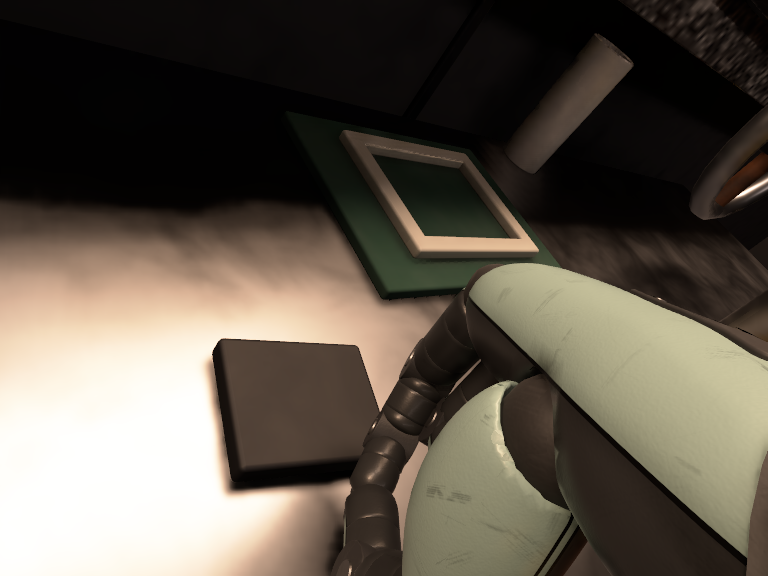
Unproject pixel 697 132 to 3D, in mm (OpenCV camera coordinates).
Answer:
(469, -233, 810)

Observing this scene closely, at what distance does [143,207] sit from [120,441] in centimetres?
10.5

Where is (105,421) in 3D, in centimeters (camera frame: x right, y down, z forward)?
(-8.4, 4.0, 16.3)

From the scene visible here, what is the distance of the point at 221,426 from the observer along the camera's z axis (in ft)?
0.59

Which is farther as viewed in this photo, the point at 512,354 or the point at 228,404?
the point at 228,404

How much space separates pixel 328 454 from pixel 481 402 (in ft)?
0.34

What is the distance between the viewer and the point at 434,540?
92 millimetres

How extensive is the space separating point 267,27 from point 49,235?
0.23 metres

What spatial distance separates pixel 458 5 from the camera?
0.41m

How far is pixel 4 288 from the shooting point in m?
0.17

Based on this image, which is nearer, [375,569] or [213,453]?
[375,569]

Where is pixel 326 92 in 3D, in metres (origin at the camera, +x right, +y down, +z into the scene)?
(-0.045, -0.152, 0.422)

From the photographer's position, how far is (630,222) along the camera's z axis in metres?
0.58

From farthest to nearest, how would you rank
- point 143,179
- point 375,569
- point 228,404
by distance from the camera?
1. point 143,179
2. point 228,404
3. point 375,569

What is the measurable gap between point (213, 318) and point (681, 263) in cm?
54.0

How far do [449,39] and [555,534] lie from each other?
427mm

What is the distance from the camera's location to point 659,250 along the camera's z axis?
57.2cm

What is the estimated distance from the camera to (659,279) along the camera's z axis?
512 mm

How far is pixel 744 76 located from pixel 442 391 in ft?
1.87

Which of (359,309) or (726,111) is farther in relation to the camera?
(726,111)

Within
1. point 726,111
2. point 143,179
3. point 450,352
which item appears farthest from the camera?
point 726,111

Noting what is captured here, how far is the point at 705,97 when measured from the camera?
0.73 meters

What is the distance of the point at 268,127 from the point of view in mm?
318
